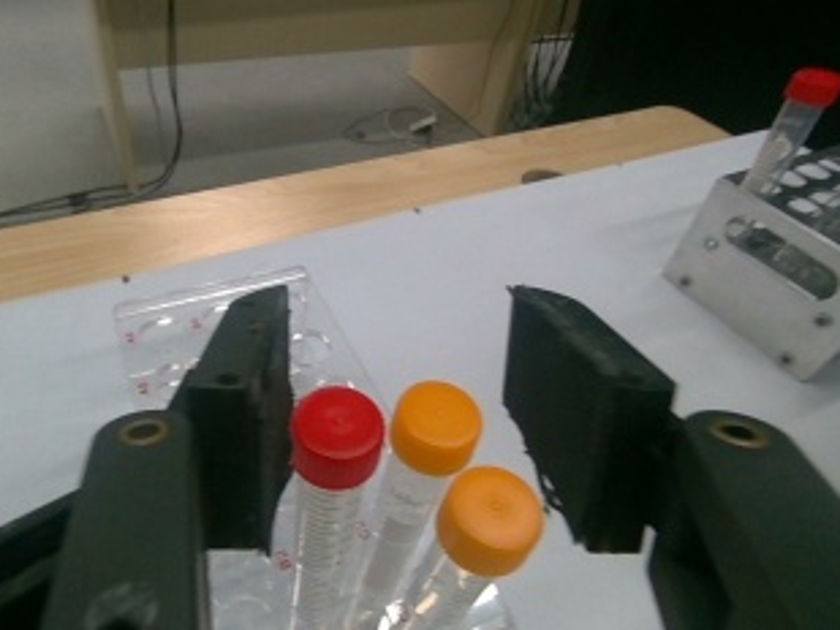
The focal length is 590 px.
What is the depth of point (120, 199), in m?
1.571
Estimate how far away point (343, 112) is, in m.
2.050
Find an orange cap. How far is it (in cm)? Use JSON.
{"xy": [490, 517], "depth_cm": 12.0}
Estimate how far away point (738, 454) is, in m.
0.066
